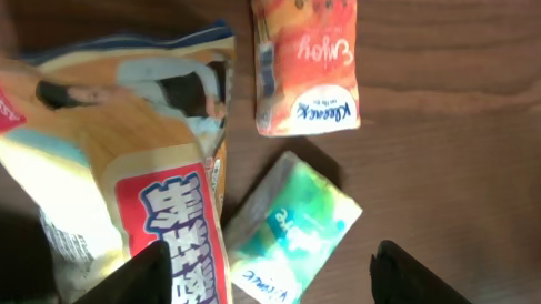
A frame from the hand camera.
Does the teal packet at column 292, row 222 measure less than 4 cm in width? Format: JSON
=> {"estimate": false}
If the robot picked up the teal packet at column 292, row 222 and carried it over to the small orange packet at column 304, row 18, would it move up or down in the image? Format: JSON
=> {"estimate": "up"}
